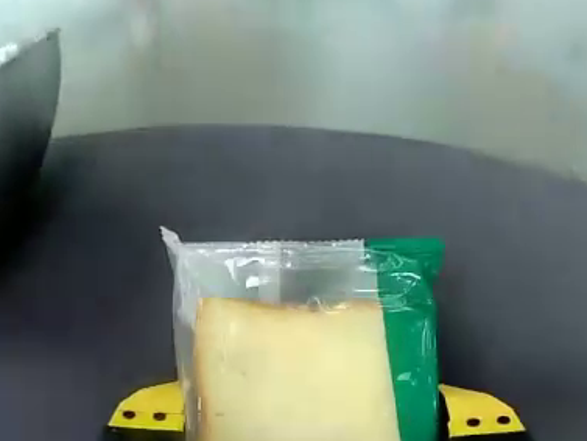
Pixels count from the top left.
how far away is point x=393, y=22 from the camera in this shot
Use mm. approximately 234 millimetres
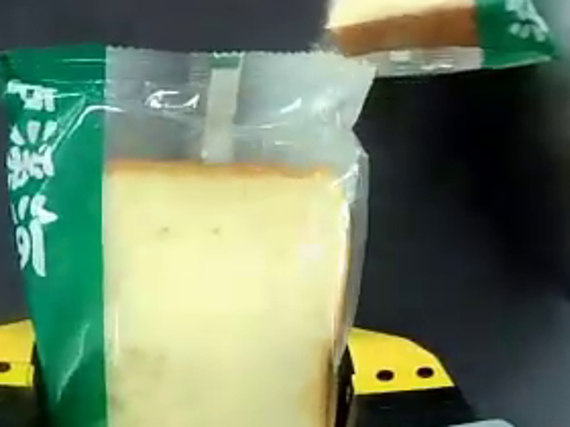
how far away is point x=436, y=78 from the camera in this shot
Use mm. approximately 227 millimetres
